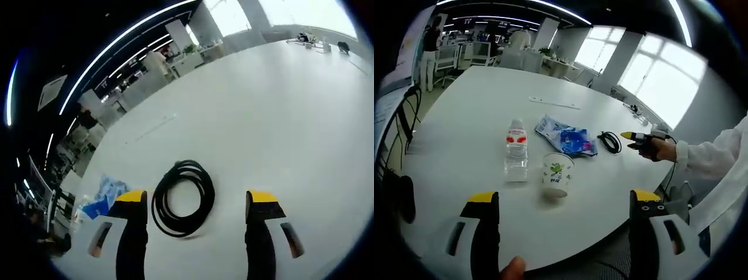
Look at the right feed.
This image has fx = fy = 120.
Query: Ranking the paper cup seen at (558,174) and the spot at pixel (507,109) by distance from the camera, which comes out farther?
Result: the spot at pixel (507,109)
Query: Estimate how far the paper cup seen at (558,174) lies from the thin white strip seen at (554,102) in the physical scene. Answer in m. Roughly is fine.
Result: roughly 0.46 m
Query: is the spot at pixel (620,227) more distant from the lens than the thin white strip seen at (554,102)
Reply YES or NO.
Result: NO
Query: If I'm looking through this camera, how far away is the white table seen at (473,117) (m)? Roughly is fine.
Result: roughly 0.31 m
Query: How far is the spot at pixel (603,58) beyond the spot at pixel (631,208) as seen from the camera (m)? Roughly is fine.
Result: roughly 2.95 m
Query: How far does the camera sit from the spot at pixel (627,90) (m)? Roughly is fine.
Result: roughly 2.48 m
Query: Find the distance between the spot at pixel (460,151) and the camera. Answer in m. Roughly is fine.
Result: roughly 0.22 m
Query: From this vantage point, how far off is the spot at pixel (616,67) (m)? Roughly is fine.
Result: roughly 2.59 m
